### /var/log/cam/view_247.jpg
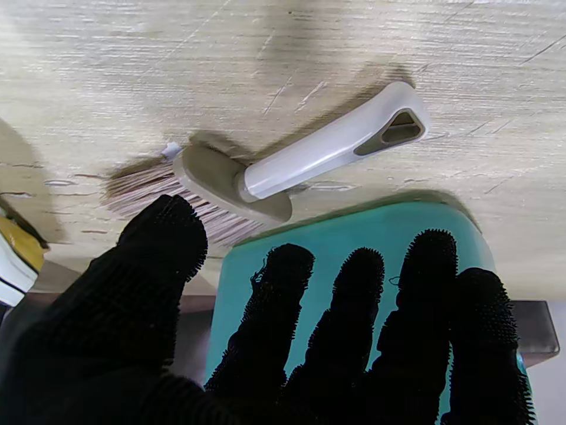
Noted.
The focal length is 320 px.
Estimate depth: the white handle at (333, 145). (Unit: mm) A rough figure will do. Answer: The distance between the lens and the white handle at (333, 145) is 142 millimetres.
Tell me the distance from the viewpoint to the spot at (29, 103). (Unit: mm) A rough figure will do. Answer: From where the picture was taken, the spot at (29, 103) is about 147 millimetres away.
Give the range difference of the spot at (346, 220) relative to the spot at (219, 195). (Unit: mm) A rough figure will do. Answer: Taking the spot at (219, 195) as the reference, the spot at (346, 220) is farther away by 58 millimetres.
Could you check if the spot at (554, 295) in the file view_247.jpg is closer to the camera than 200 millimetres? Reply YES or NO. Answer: NO
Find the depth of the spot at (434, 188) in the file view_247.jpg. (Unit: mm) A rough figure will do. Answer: From the look of it, the spot at (434, 188) in the file view_247.jpg is 199 millimetres from the camera.
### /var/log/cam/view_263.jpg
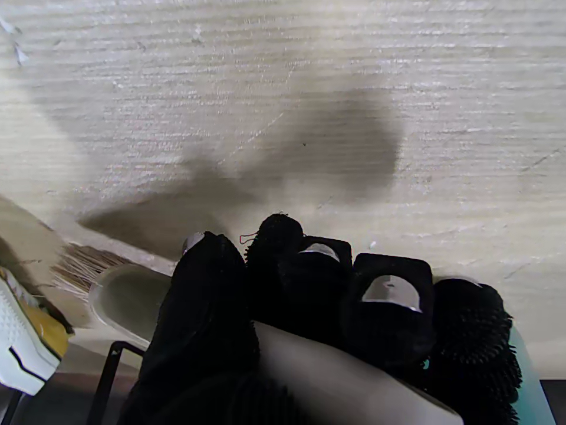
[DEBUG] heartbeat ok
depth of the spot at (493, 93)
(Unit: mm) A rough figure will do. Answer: The distance from the camera to the spot at (493, 93) comes out to 95 millimetres.
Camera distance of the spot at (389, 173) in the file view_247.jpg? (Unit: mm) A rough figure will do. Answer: Seen from the camera, the spot at (389, 173) in the file view_247.jpg lies at a depth of 187 millimetres.
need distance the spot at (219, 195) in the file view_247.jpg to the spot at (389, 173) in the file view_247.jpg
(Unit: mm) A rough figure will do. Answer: The distance of the spot at (219, 195) in the file view_247.jpg from the spot at (389, 173) in the file view_247.jpg is about 98 millimetres.
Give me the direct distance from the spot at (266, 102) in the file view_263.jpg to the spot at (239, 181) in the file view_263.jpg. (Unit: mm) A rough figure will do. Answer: The actual distance between the spot at (266, 102) in the file view_263.jpg and the spot at (239, 181) in the file view_263.jpg is close to 41 millimetres.
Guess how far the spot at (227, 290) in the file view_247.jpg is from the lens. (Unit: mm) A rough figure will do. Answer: In camera coordinates, the spot at (227, 290) in the file view_247.jpg has a depth of 286 millimetres.
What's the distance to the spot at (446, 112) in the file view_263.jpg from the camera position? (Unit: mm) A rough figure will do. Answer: From the lens, the spot at (446, 112) in the file view_263.jpg is about 101 millimetres away.
